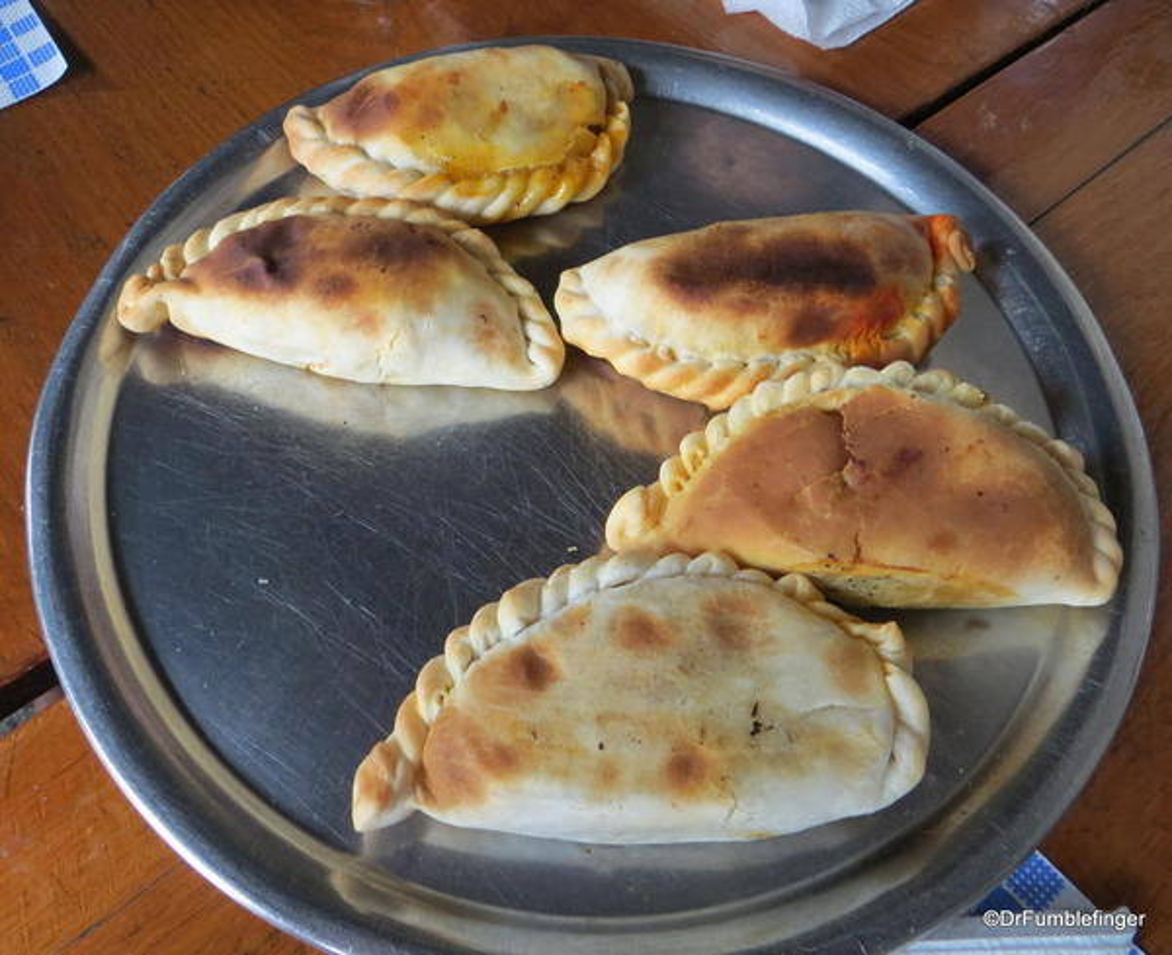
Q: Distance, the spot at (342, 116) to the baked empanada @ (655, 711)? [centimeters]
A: 23.8
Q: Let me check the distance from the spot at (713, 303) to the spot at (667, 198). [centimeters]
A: 8.4
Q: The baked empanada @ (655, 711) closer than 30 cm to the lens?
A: No.
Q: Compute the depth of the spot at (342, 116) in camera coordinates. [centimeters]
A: 54.6
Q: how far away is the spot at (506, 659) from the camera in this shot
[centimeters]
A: 43.4
